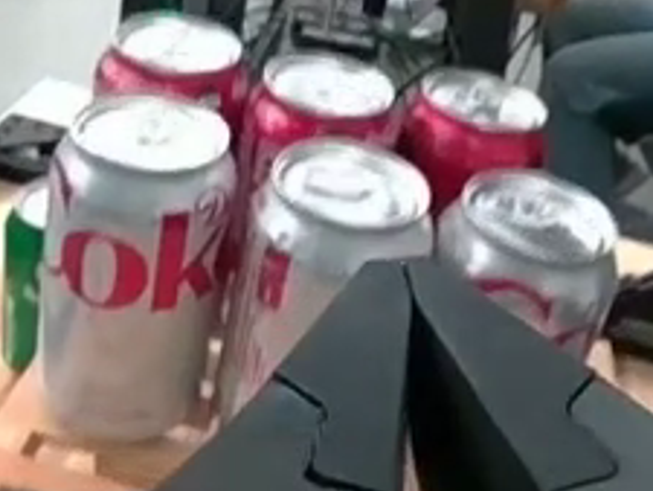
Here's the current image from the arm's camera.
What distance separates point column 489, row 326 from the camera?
around 87 mm
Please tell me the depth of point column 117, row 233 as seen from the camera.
around 307 mm
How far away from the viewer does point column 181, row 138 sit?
around 320 mm
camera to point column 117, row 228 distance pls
around 306 mm
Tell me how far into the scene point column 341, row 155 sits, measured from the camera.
around 333 mm
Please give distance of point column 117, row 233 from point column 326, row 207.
around 69 mm
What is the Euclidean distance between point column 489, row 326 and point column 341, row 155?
around 250 mm
